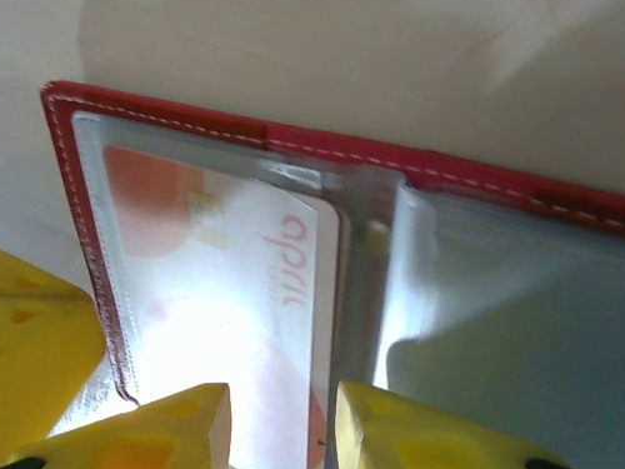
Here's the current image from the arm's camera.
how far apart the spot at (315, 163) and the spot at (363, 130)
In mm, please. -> 9 mm.
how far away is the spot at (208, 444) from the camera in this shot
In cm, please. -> 6.9 cm.
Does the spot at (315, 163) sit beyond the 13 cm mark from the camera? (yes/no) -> No.
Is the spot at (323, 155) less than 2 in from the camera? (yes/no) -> No.
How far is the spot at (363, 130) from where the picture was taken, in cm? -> 7.8 cm.
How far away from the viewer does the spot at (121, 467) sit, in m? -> 0.071 m.
